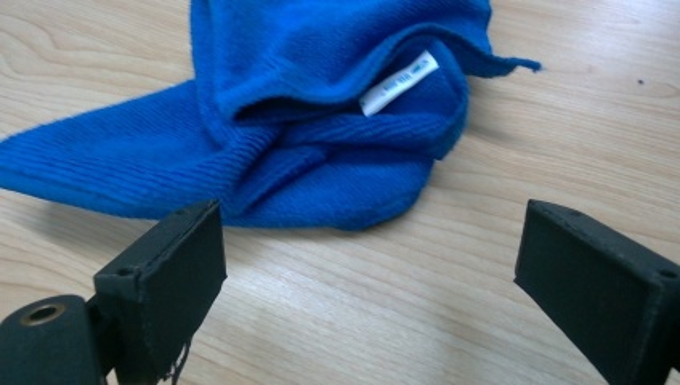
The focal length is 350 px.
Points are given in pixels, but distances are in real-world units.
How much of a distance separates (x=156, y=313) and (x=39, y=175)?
0.097 metres

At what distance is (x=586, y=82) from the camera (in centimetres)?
18.8

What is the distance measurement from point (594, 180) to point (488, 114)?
0.055 meters

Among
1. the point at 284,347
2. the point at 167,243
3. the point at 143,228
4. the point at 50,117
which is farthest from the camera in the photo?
the point at 50,117

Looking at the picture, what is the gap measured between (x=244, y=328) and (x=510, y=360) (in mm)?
90

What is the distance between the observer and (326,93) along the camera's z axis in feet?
0.450

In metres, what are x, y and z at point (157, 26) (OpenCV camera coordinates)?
(-0.112, -0.102, 0.213)

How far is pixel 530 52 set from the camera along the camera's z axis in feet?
0.662

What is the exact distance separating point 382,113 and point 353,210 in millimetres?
42

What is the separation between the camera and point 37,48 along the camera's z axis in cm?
20.1

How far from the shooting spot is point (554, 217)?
0.259 ft

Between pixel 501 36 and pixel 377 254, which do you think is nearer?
pixel 377 254

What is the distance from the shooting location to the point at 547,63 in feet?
0.645

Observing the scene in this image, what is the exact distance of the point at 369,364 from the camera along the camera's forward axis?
0.113 meters

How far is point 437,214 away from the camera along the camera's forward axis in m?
0.143

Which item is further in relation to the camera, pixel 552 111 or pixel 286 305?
pixel 552 111

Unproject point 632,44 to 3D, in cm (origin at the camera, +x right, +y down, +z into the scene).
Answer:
(17.5, -8.8, 20.7)

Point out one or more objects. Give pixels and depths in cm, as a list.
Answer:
- white label [398, 81]: 14.2 cm
- cloth [321, 103]: 13.2 cm
